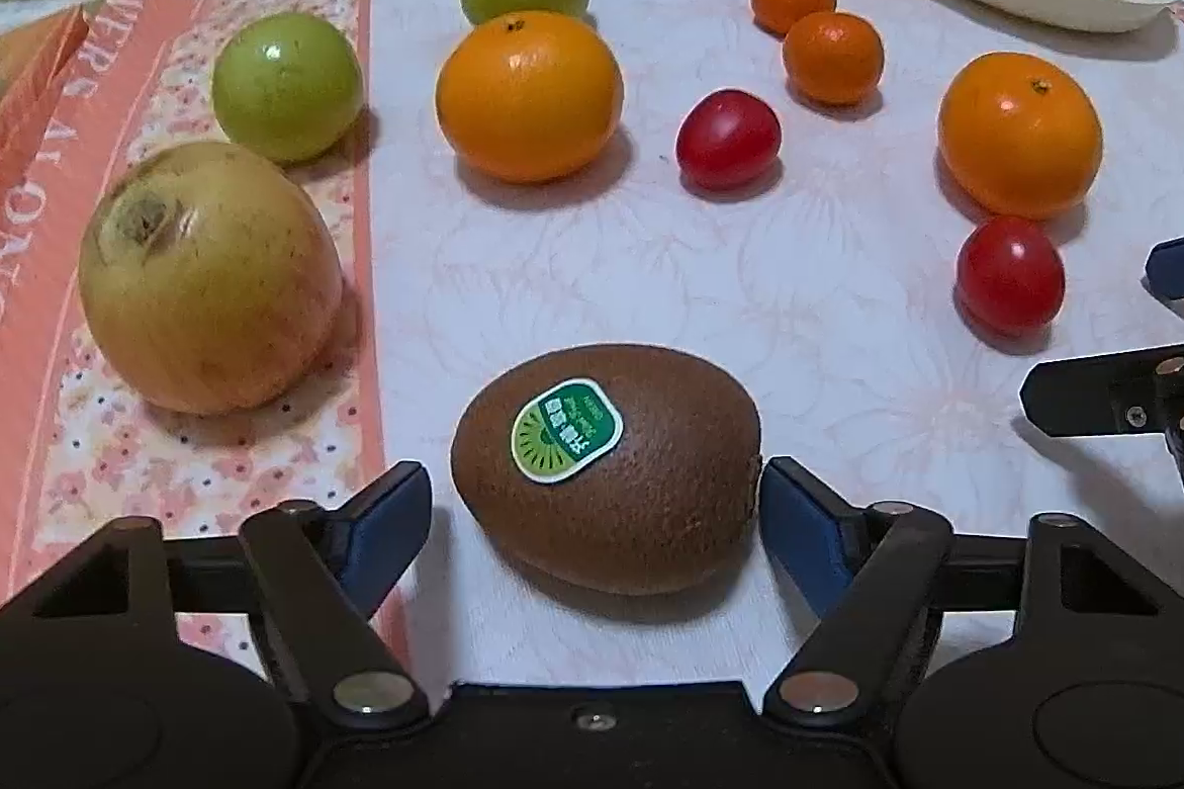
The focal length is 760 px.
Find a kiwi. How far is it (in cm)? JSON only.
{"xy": [610, 466], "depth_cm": 13.1}
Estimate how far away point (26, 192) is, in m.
0.254
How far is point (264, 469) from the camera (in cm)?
17.5
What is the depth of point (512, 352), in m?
0.196
